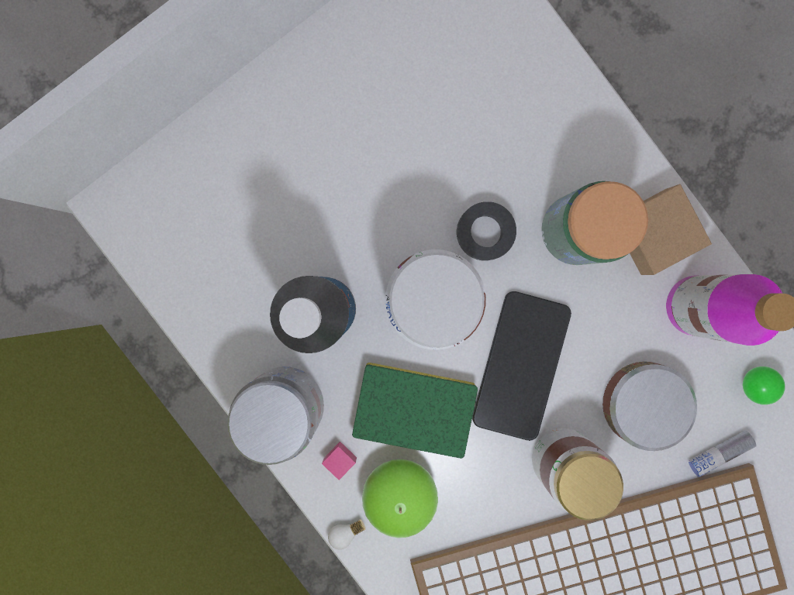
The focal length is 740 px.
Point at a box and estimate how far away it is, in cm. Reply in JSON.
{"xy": [669, 232], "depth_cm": 70.9}
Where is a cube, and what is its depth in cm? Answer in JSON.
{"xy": [339, 460], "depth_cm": 72.9}
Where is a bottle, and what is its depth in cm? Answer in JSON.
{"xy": [730, 307], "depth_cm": 62.2}
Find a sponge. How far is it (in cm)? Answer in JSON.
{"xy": [415, 410], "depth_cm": 72.6}
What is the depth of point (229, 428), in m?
0.648
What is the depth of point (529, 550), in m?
0.738
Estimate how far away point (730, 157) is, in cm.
146.3
